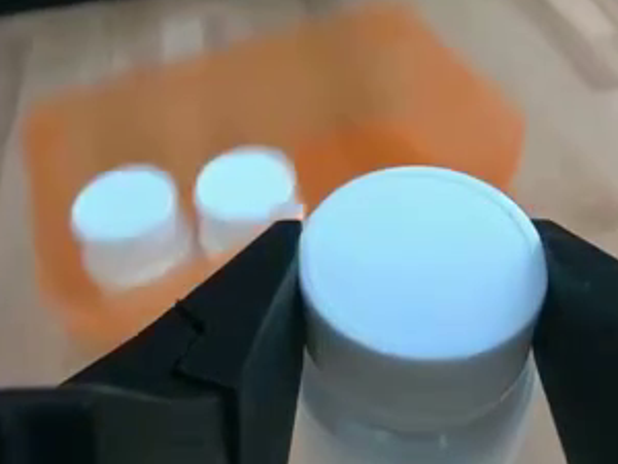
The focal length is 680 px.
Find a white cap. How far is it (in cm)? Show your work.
Position in the image: (421, 248)
Edges: (408, 168), (443, 426)
Span in the image = √((443 - 408)² + (426 - 168)²) = 260 px
True span ≈ 3.7 cm
Depth = focal length · true span / span in the image = 680 · 3.7 / 260 = 9.7 cm
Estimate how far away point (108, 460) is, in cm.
3.8
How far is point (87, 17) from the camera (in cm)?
47.4
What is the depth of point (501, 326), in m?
0.087
